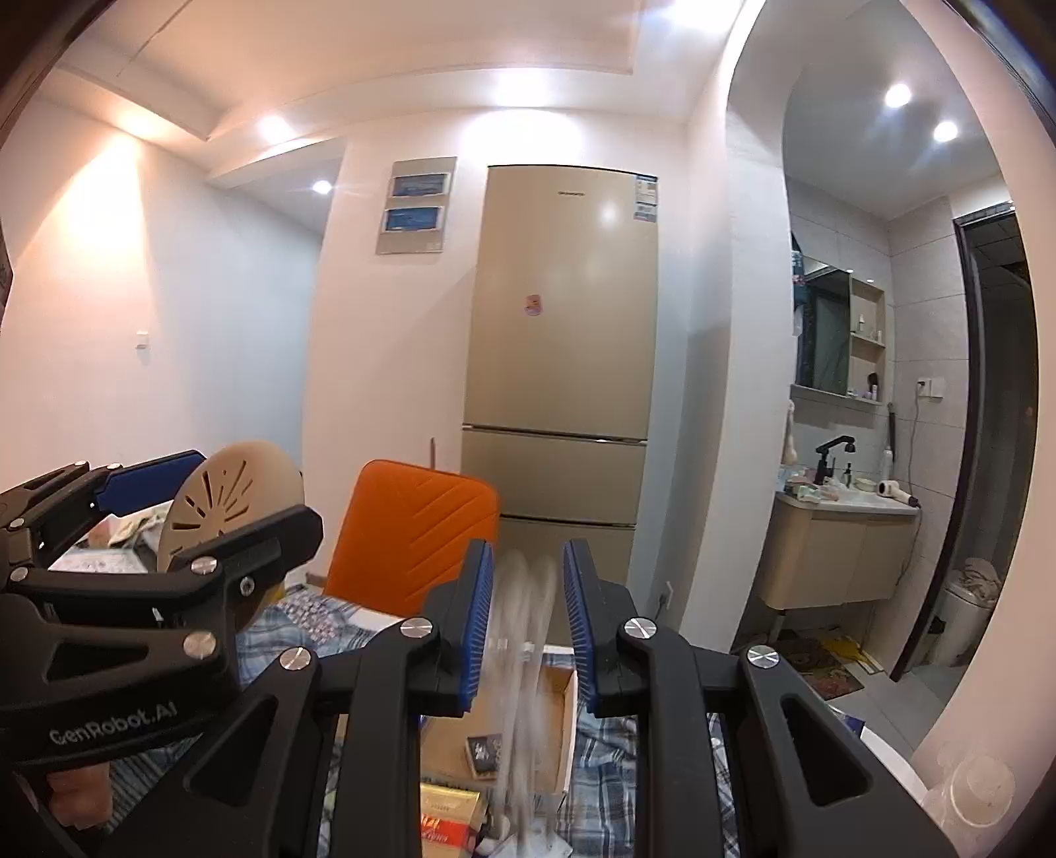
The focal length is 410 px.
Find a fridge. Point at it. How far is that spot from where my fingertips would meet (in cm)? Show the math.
Where the fingertips would meet: at (531, 557), depth ≈ 12.9 cm
Fridge: at (562, 329), depth ≈ 106.7 cm
Forward = object depth - fingertip depth = 106.7 - 12.9 = 93.8 cm
Right of the fingertips ≈ 9.3 cm
Down from the fingertips ≈ -35.2 cm
Straight-line distance = √(forward² + right² + down²) = √(93.8² + 9.3² + (-35.2)²) = 100.6 cm
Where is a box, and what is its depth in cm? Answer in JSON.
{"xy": [445, 763], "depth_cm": 28.8}
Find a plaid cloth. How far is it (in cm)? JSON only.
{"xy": [606, 767], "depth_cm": 29.6}
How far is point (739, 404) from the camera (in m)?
1.120
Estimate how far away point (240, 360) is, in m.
2.492
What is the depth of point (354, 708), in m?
0.052
